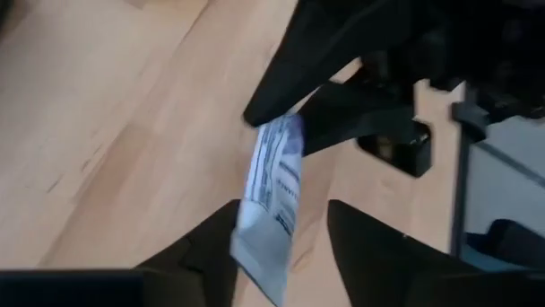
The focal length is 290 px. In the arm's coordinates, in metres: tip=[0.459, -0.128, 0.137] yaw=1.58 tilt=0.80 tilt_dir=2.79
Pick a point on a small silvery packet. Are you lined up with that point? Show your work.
Small silvery packet: at (259, 212)
Where the gripper would land if it went straight down: (287, 214)
Offset right in the image ≈ -0.014 m
Offset up in the image ≈ -0.002 m
Image right, in the arm's axes = (cos(yaw), sin(yaw)) = (cos(1.58), sin(1.58)) = (-0.009, 1.000)
Image up, in the arm's axes = (-sin(yaw), cos(yaw)) = (-1.000, -0.009)
Move = offset right × image right + offset up × image up = -0.014 × (-0.009, 1.000) + (-0.002) × (-1.000, -0.009) = (0.002, -0.014) m
Target = tip + move = (0.459, -0.128) + (0.002, -0.014) = (0.461, -0.142) m
Length of the move = √(0.002² + (-0.014)²) = 0.014 m
Lined up (within 0.02 m)? 0.014 < 0.02, so yes
